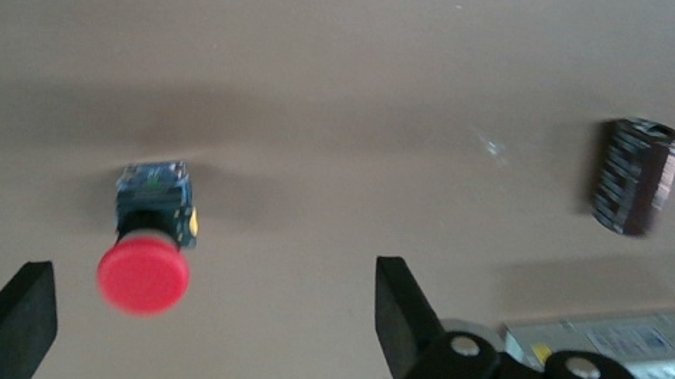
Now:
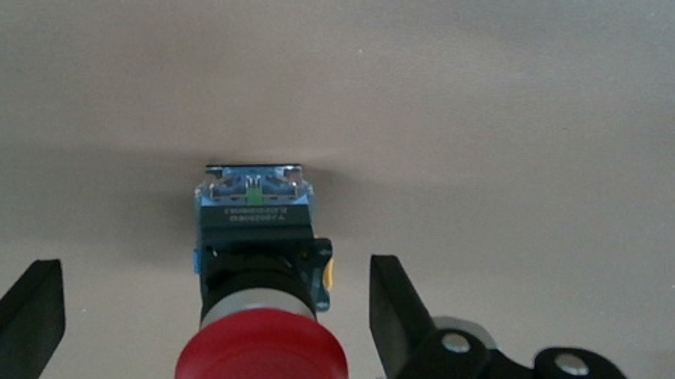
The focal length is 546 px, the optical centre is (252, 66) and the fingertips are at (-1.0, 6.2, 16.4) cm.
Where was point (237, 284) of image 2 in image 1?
[137, 230]
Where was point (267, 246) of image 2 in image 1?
[159, 210]
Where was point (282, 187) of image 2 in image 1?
[171, 176]
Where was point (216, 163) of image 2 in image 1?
[133, 163]
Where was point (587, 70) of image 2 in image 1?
[354, 90]
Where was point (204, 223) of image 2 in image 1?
[123, 199]
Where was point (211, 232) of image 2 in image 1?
[126, 204]
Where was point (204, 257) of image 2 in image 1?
[122, 218]
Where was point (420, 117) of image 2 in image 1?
[256, 126]
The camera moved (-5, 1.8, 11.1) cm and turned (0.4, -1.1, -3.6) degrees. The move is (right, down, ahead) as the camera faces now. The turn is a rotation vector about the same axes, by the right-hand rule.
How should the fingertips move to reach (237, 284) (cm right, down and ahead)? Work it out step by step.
Match in image 1: (137, 230)
Lens distortion: small
Corrected for the turn = (137, 230) rotated by (-0.4, 1.1, 3.6) degrees = (138, 226)
Parallax in x = 138 - 237 = -99 px
Pixels from centre = 138 - 252 = -114 px
Depth = (focal length · move right - pixels from centre · move ahead) / parallax = (546 · (-5) - (-114) · 11.1) / (-99) = (-2730 - (-1265.4)) / (-99) = -1464.6 / (-99) = 14.8 cm
Right of the camera = (x - centre x) · depth / focal length = (237 - 252) · 14.8 / 546 = -0.4 cm
Down from the camera = (y - centre y) · depth / focal length = (284 - 66) · 14.8 / 546 = 5.9 cm
From the fingertips = (right, down, depth) - fingertips = (-0.4, 5.9, 14.8) - (-1.0, 6.2, 16.4) = (0.6, -0.3, -1.6) cm
Would the fingertips close on that exact spot? yes
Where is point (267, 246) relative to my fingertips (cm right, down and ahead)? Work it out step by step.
Match in image 1: (159, 210)
Lens distortion: small
Corrected for the turn = (159, 210) rotated by (-0.4, 1.1, 3.6) degrees = (161, 208)
Parallax in x = 161 - 267 = -106 px
Pixels from centre = 161 - 252 = -91 px
Depth = (focal length · move right - pixels from centre · move ahead) / parallax = (546 · (-5) - (-91) · 11.1) / (-106) = (-2730 - (-1010.1)) / (-106) = -1719.9 / (-106) = 16.2 cm
Right of the camera = (x - centre x) · depth / focal length = (267 - 252) · 16.2 / 546 = 0.4 cm
Down from the camera = (y - centre y) · depth / focal length = (246 - 66) · 16.2 / 546 = 5.3 cm
From the fingertips = (right, down, depth) - fingertips = (0.4, 5.3, 16.2) - (-1.0, 6.2, 16.4) = (1.4, -0.9, -0.2) cm
Would the fingertips close on that exact spot? yes
